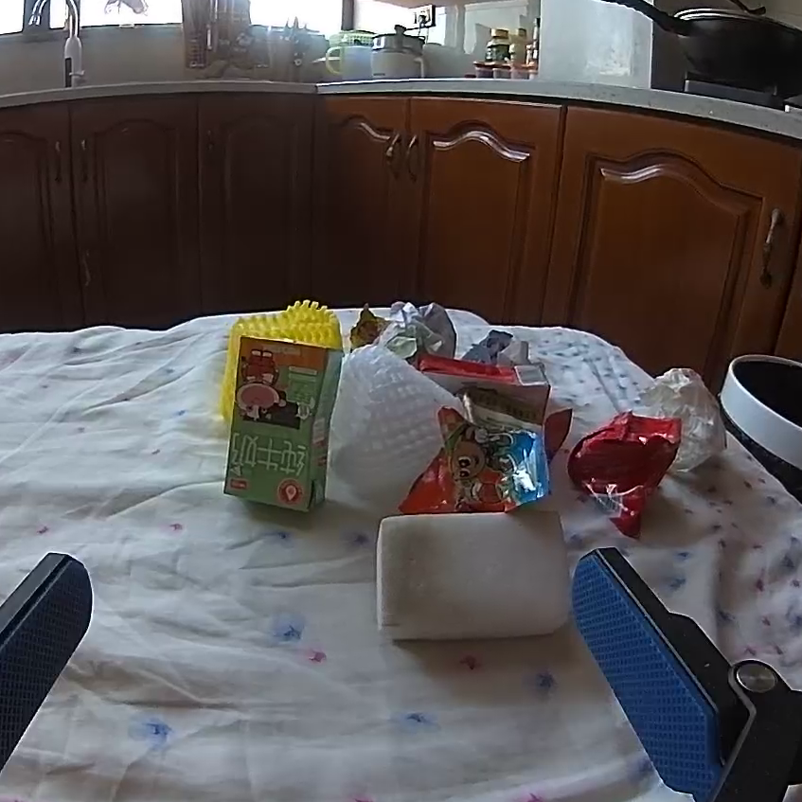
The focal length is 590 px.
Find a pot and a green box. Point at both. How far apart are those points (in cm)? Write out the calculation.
Pot: at (747, 49), depth ≈ 67.4 cm
Green box: at (285, 383), depth ≈ 28.6 cm
Gap in the image plane ≈ 92.8 cm
Depth gap = 67.4 − 28.6 = 38.8 cm
Distance = √(gap in the image plane² + depth gap²) = √(92.8² + 38.8²) = 100.6 cm
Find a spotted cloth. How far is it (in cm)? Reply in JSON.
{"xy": [248, 793], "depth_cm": 15.7}
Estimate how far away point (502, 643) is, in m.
0.22
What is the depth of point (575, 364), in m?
0.48
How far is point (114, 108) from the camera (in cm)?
130.4
